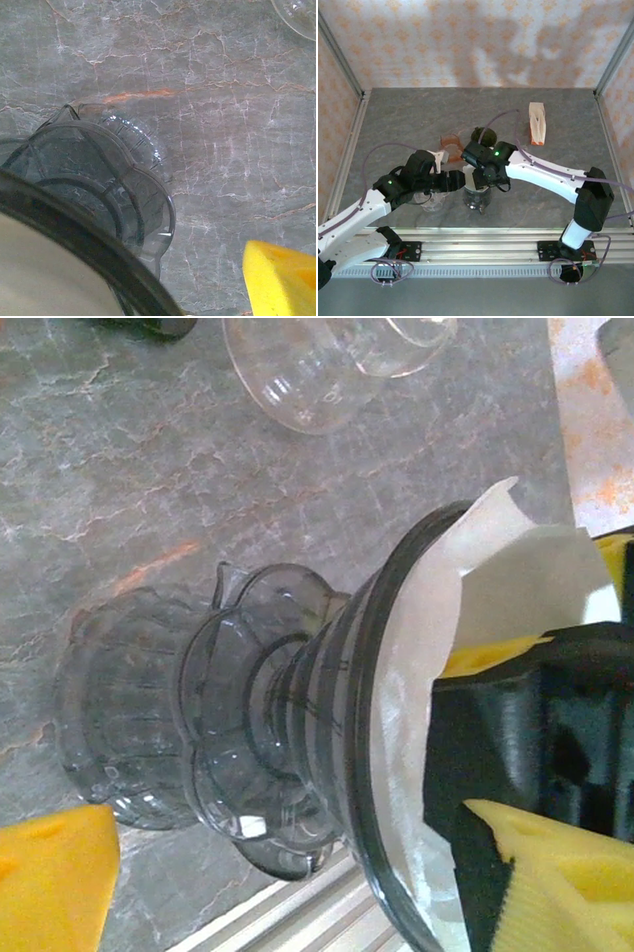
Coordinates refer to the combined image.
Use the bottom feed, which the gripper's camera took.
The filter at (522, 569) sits 11.5 centimetres from the camera.
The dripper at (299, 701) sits 12.9 centimetres from the camera.
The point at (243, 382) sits 29.5 centimetres from the camera.
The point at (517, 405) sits 55.0 centimetres from the camera.
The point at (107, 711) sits 18.6 centimetres from the camera.
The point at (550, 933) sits 6.2 centimetres from the camera.
